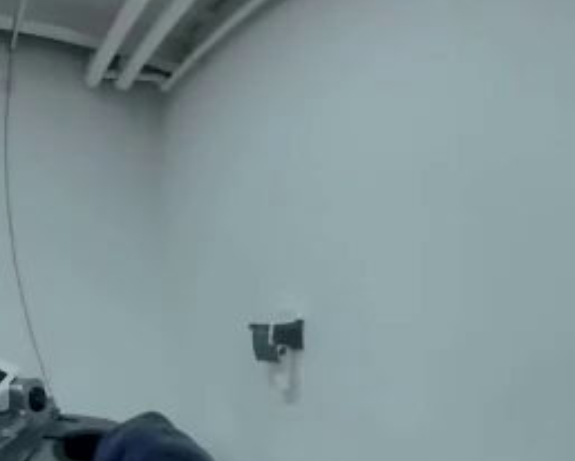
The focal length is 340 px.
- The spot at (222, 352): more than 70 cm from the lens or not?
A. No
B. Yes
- B
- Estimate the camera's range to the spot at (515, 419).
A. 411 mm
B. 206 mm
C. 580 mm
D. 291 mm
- C
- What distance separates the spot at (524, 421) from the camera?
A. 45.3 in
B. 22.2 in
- B
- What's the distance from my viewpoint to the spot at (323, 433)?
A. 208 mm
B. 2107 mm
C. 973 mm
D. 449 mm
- C
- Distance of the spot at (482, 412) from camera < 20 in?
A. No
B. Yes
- A
